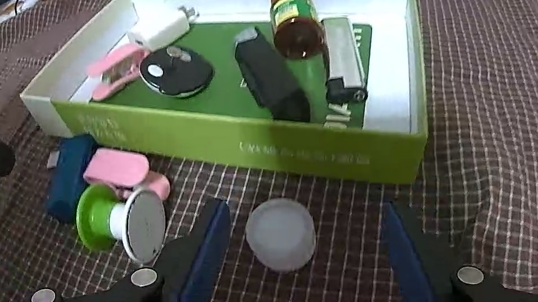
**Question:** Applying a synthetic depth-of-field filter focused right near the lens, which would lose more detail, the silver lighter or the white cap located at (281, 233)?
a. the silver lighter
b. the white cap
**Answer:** a

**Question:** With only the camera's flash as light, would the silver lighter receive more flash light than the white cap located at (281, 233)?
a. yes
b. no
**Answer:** b

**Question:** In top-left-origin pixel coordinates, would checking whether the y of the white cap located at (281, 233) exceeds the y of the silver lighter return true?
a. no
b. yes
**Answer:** b

